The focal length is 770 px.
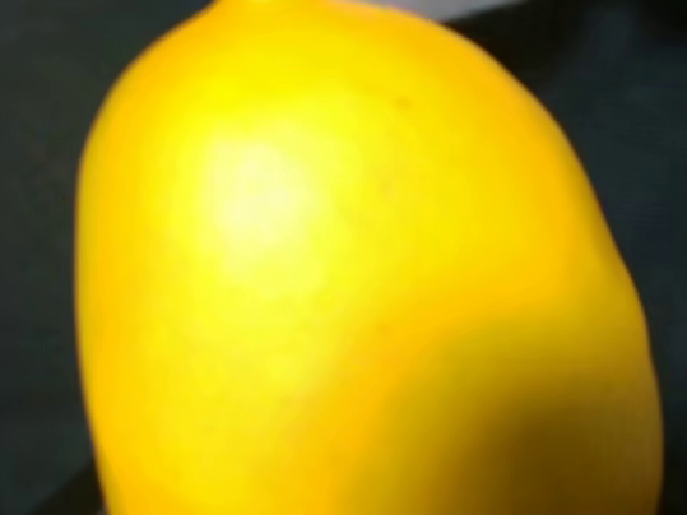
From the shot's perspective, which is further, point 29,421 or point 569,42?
point 29,421

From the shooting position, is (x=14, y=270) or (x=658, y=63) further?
(x=14, y=270)

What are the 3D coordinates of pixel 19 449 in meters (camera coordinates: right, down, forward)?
(-0.110, 0.065, 0.267)

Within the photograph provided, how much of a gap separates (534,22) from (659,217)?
0.069 meters

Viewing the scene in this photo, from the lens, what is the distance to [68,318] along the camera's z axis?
25.4 cm

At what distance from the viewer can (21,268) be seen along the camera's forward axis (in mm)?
252

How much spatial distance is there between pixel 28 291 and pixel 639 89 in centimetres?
19.8

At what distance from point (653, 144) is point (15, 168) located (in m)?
0.193

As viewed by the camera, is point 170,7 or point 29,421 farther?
point 29,421

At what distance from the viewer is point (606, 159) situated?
0.231m

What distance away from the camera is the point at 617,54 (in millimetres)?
223

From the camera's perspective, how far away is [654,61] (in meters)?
0.223

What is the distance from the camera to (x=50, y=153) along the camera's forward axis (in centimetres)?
24.2

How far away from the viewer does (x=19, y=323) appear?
0.841 feet

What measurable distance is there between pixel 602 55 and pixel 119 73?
142mm

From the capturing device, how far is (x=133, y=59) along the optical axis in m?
0.234

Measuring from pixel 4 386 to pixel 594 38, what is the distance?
216mm

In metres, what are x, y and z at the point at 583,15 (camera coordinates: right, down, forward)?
(0.068, -0.068, 0.221)

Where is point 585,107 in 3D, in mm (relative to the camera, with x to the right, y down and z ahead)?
(71, -44, 227)

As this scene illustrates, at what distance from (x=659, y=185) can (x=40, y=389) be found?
8.17 inches

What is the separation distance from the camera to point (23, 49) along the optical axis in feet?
0.773
